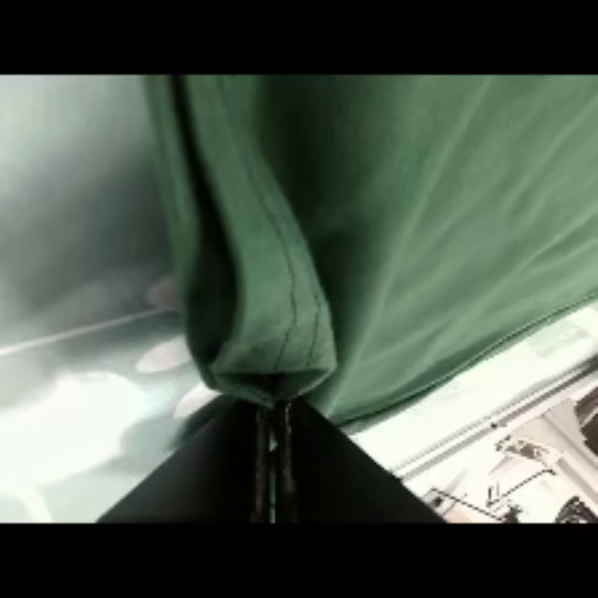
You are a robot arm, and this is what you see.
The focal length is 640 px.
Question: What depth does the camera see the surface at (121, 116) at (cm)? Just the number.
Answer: 8.7

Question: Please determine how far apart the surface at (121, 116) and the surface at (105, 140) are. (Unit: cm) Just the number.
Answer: 0.4

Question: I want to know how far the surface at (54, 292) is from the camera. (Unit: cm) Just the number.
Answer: 10.5

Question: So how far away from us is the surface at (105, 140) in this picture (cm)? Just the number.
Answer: 8.9

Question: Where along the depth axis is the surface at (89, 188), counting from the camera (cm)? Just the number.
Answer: 9.3

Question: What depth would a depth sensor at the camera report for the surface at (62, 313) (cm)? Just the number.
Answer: 10.9

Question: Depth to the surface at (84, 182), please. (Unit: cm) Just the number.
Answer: 9.2

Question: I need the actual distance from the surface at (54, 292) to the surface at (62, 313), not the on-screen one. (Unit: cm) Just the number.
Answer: 0.6

